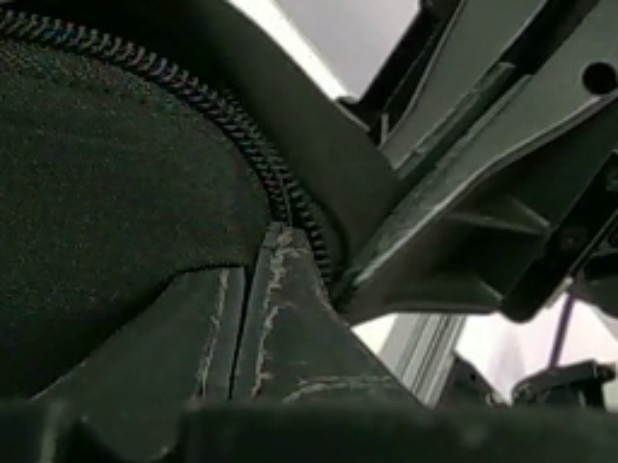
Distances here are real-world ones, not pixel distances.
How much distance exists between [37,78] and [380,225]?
0.077 metres

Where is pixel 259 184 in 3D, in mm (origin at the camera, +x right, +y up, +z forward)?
(-8, 8, 149)

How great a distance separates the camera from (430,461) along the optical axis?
34mm

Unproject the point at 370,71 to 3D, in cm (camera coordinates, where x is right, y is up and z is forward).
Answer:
(5.3, 14.0, 81.8)

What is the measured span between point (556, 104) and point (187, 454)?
0.178 m

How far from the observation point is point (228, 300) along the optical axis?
0.362 feet

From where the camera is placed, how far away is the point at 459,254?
22.5 centimetres

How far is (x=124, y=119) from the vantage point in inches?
5.42

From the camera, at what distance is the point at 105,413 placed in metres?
0.078

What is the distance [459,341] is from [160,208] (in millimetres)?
626

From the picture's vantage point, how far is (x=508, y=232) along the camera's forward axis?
0.226 m

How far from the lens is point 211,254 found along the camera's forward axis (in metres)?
0.128

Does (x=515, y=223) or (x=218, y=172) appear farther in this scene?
(x=515, y=223)

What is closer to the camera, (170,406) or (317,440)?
(317,440)

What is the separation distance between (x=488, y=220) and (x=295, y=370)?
13.4 cm

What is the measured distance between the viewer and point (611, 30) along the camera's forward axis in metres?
0.208

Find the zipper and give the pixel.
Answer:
(22, 22)
